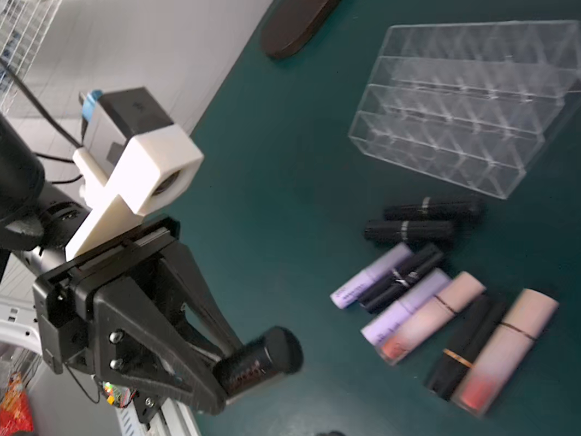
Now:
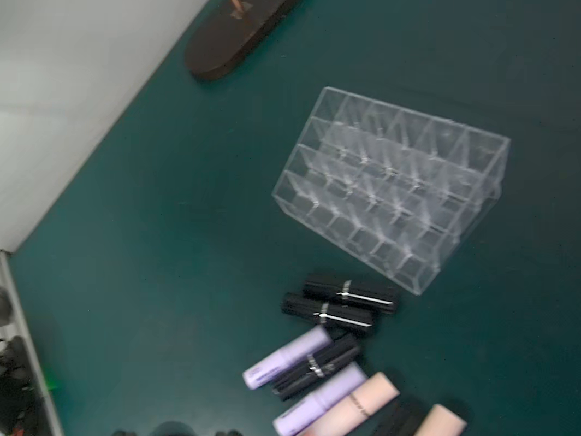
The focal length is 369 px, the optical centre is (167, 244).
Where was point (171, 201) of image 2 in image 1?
[256, 167]
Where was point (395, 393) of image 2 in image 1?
[480, 287]
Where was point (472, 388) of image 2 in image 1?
[564, 271]
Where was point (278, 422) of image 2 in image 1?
[366, 330]
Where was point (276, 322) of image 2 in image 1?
[359, 250]
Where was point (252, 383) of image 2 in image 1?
[339, 302]
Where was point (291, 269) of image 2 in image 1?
[373, 200]
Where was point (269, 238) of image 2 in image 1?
[350, 179]
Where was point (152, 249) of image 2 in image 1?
[242, 211]
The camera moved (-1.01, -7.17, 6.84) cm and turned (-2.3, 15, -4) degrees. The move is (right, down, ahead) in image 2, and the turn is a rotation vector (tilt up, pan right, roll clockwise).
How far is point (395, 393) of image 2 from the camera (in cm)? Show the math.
Match in image 1: (480, 287)
Lens distortion: small, but non-square pixels can throw off triangulation
Depth by eye ≈ 27.6 cm
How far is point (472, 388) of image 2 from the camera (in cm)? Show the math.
Match in image 1: (564, 271)
Lens distortion: small, but non-square pixels can throw off triangulation
Depth by eye ≈ 26.1 cm
